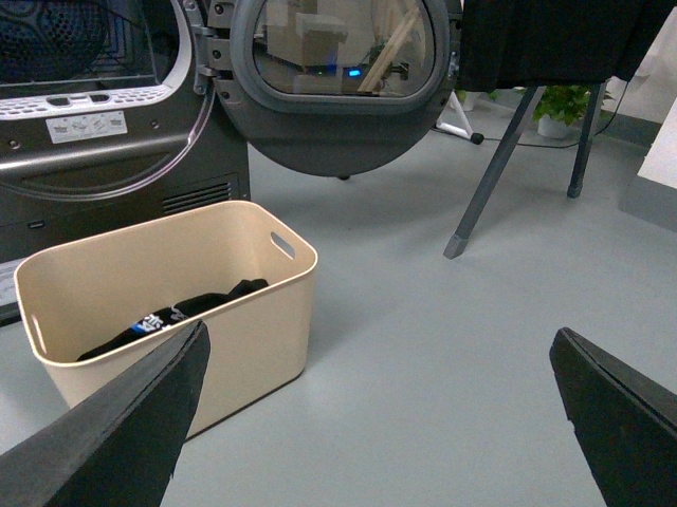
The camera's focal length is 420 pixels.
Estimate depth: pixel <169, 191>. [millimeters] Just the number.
861
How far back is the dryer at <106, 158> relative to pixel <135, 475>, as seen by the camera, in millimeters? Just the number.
703
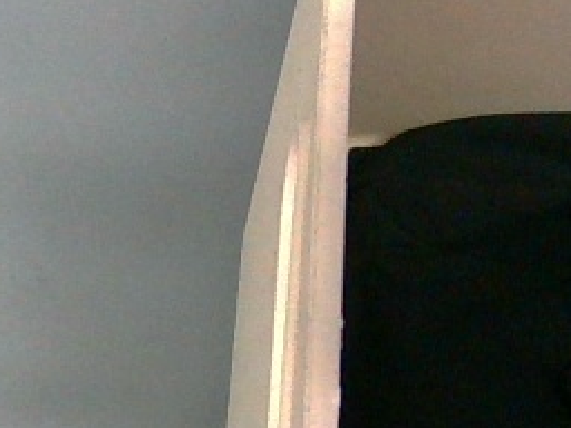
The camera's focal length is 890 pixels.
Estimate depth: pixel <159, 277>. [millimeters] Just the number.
347
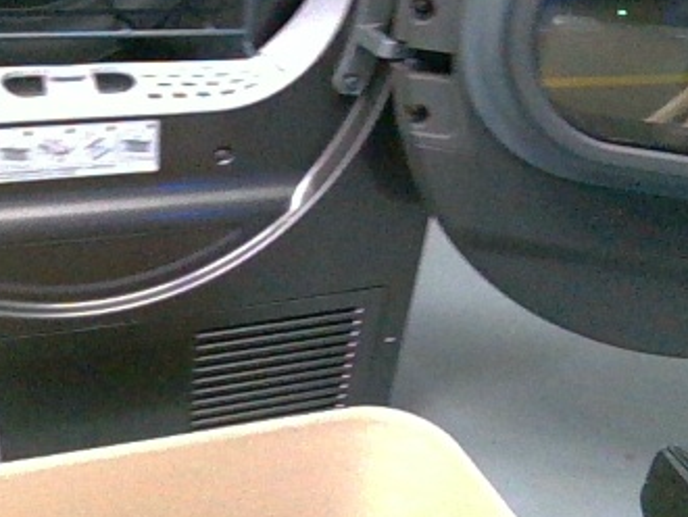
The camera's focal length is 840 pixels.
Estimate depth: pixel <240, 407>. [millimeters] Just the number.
718
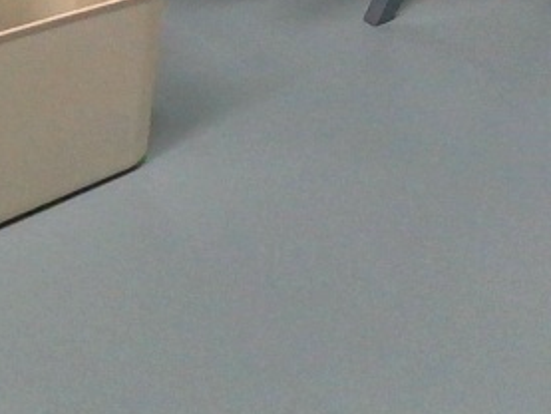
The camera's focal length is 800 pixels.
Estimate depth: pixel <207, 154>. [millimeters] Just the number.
1001
